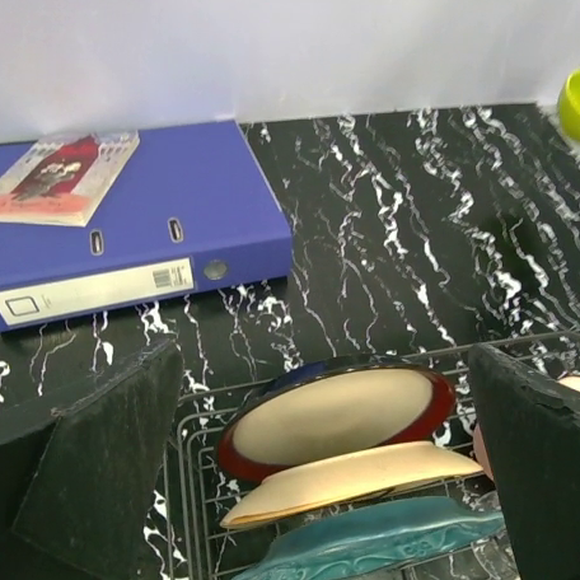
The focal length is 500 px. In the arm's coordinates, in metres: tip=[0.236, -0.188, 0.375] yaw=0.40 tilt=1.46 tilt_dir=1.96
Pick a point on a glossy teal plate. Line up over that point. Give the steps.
Glossy teal plate: pixel (391, 534)
Where the gripper would land: (278, 494)
Error right in the image ≈ 0.062 m
Error up in the image ≈ -0.026 m
Image right, in the arm's axes = (cos(yaw), sin(yaw)) = (cos(0.40), sin(0.40)) = (0.921, 0.389)
Image up, in the arm's axes = (-sin(yaw), cos(yaw)) = (-0.389, 0.921)
Move = error right * image right + error up * image up = 0.062 * (0.921, 0.389) + (-0.026) * (-0.389, 0.921) = (0.067, 0.000) m
New position = tip + move = (0.236, -0.188) + (0.067, 0.000) = (0.303, -0.188) m
Distance to move = sqrt(0.067^2 + 0.000^2) = 0.067 m
Lined up before moving (within 0.02 m)? 0.067 >= 0.02, so no
